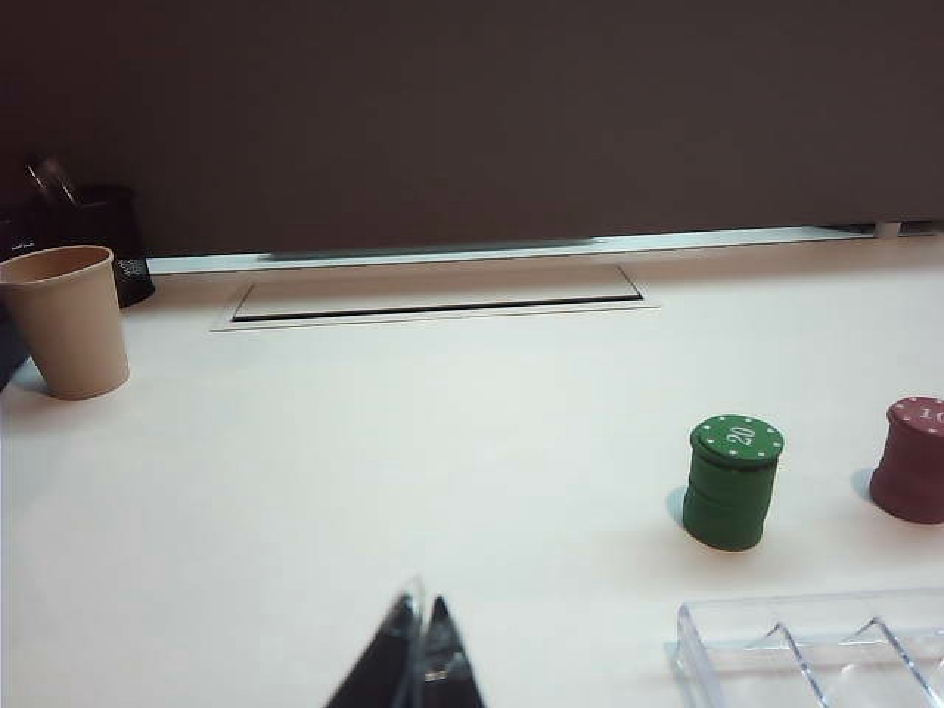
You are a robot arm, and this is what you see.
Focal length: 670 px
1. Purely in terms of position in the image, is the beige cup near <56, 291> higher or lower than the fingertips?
higher
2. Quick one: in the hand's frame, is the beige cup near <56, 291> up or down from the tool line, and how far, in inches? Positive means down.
3.7
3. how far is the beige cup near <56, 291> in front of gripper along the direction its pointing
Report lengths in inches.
13.0
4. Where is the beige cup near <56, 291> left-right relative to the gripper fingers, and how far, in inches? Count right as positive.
-10.6
